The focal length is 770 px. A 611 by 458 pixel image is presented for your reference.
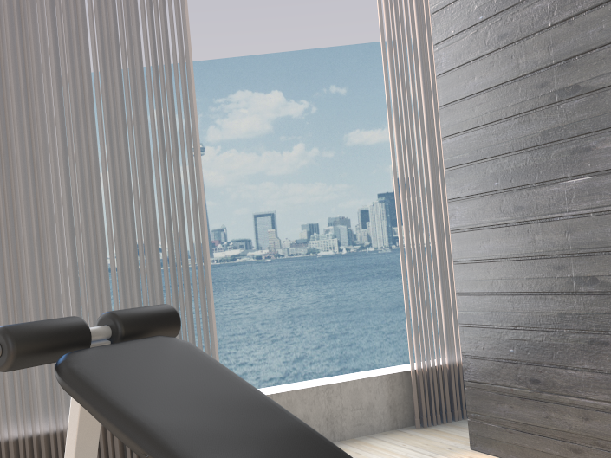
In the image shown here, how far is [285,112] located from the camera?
107 ft

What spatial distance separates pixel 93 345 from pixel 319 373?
1230 inches

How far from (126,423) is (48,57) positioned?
6.87ft

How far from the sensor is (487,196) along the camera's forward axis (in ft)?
9.48

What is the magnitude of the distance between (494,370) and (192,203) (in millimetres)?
1358

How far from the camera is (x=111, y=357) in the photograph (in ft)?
4.67

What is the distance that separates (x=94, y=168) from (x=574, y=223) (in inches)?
69.3

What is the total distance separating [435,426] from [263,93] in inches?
1185

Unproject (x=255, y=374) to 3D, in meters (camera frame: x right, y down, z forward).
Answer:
(-2.13, 6.17, 32.38)

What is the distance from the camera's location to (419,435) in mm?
3396

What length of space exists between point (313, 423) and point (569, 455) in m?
1.17

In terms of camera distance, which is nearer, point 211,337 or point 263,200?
point 211,337

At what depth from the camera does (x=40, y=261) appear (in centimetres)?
287

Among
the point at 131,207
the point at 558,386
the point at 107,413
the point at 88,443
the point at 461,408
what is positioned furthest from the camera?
the point at 461,408

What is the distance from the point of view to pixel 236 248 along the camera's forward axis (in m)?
32.6

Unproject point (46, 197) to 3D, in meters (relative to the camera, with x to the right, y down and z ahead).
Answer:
(-0.96, -0.12, 2.87)

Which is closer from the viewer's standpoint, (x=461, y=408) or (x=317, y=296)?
(x=461, y=408)

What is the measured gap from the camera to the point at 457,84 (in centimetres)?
302

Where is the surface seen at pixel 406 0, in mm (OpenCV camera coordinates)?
(475, -1078, 3659)

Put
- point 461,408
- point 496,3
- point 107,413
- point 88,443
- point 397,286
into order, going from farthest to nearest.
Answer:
point 397,286, point 461,408, point 496,3, point 88,443, point 107,413

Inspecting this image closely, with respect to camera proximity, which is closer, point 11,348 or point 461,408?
point 11,348

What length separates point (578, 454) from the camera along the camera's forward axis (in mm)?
2542

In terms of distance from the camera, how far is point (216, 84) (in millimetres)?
32967
